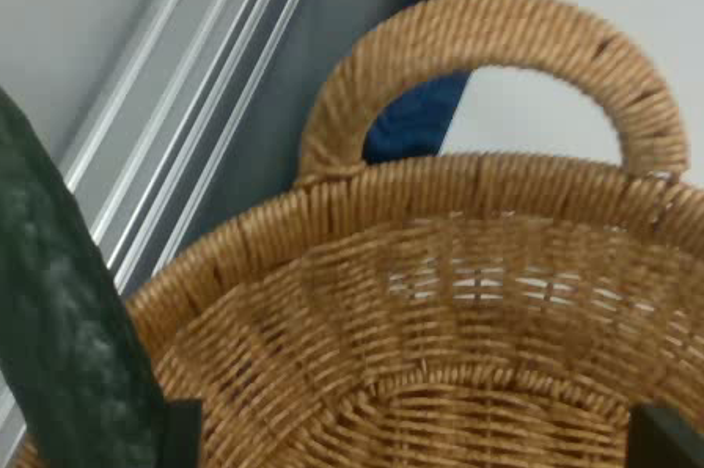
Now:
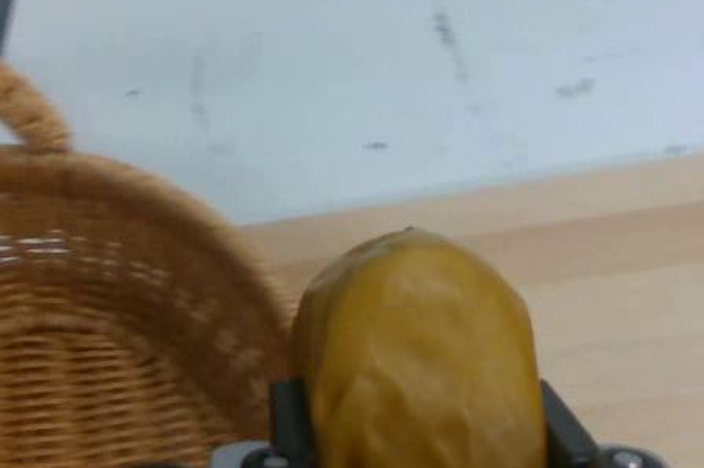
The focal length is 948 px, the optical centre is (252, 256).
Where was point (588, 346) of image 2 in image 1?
out of view
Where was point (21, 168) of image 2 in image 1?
[607, 193]
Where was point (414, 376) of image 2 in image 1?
out of view
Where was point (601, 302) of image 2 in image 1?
out of view
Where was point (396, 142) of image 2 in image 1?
out of view
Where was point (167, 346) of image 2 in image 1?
hidden
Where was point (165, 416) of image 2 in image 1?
out of view
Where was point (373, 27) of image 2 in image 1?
out of view
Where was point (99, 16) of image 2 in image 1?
hidden
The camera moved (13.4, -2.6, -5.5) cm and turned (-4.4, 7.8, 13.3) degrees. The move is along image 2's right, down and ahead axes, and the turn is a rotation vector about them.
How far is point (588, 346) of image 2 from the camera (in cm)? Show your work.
In image 1: out of view, so can't triangulate
Depth ≈ 35.6 cm
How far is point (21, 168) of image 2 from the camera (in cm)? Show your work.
In image 1: (607, 193)
Lens distortion: small
Corrected for the turn = (607, 193) rotated by (4.4, -7.8, -13.3) degrees = (439, 60)
Disparity in x = 439 - 21 = 418 px
Pixels from centre = 439 - 252 = 187 px
Depth = (focal length × move right - pixels from centre × move ahead) / disparity = (948 × 13.4 - 187 × (-5.5)) / 418 = (12703.2 - (-1028.5)) / 418 = 13731.7 / 418 = 32.9 cm
